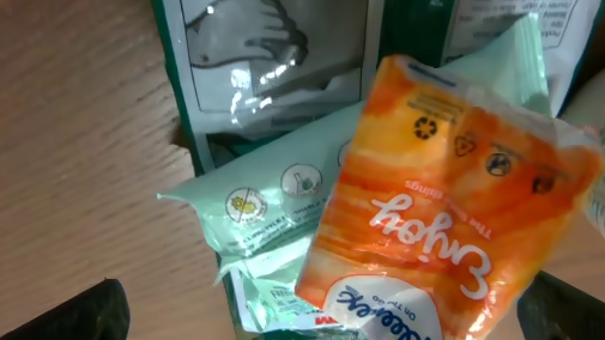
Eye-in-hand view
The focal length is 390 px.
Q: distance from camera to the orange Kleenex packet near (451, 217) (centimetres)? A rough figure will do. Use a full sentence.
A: Looking through the camera, the orange Kleenex packet near (451, 217) is about 9 cm away.
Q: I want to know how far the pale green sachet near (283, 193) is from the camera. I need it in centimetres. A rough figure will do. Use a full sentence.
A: From where the picture was taken, the pale green sachet near (283, 193) is about 12 cm away.
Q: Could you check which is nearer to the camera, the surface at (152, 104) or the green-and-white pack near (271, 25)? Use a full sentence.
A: From the camera's viewpoint, the closer of the surface at (152, 104) and the green-and-white pack near (271, 25) is the green-and-white pack near (271, 25).
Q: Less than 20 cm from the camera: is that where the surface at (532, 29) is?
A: Yes
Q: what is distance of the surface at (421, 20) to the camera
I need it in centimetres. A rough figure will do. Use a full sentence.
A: From where the picture was taken, the surface at (421, 20) is about 11 cm away.
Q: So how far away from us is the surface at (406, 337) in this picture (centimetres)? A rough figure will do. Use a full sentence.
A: By my estimate, the surface at (406, 337) is 9 cm from the camera.
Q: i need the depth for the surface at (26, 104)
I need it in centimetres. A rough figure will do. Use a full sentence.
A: From the viewpoint of this photo, the surface at (26, 104) is 13 cm away.
